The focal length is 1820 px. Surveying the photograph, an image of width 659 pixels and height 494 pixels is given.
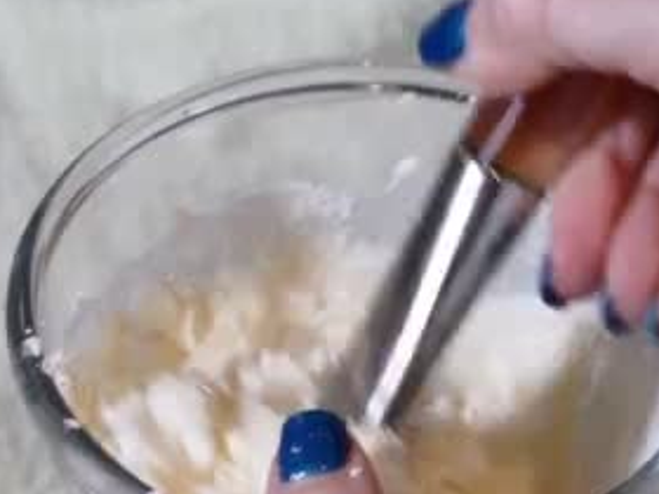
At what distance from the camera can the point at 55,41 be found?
25.6 inches

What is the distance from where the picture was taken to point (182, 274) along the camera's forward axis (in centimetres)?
55

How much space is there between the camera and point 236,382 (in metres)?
0.51

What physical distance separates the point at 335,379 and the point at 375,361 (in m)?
0.01

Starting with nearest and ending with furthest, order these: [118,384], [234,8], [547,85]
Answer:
[547,85] < [118,384] < [234,8]

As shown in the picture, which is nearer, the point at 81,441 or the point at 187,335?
the point at 81,441

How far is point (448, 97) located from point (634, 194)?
8 centimetres

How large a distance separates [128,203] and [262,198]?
0.15ft

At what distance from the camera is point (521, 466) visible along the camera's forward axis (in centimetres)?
51

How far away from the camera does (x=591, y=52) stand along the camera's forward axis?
0.40 m

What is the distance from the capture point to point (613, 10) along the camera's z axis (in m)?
0.39

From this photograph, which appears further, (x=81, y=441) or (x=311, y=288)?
(x=311, y=288)

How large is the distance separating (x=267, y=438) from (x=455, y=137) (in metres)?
0.12

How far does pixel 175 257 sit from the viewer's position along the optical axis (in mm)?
553

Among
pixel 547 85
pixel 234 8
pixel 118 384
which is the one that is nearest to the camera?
pixel 547 85

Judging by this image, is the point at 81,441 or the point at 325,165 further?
the point at 325,165

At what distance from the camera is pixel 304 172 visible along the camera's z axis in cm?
56

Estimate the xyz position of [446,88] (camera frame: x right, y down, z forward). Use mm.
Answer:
(35, -48, 547)

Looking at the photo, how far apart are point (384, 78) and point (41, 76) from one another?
0.15 m

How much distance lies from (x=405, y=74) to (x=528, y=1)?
0.15 m

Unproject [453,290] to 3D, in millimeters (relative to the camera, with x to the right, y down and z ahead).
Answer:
(33, 12, 487)

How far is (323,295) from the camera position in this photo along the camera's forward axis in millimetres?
553

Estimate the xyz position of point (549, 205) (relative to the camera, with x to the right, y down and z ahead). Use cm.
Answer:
(6, -1, 49)
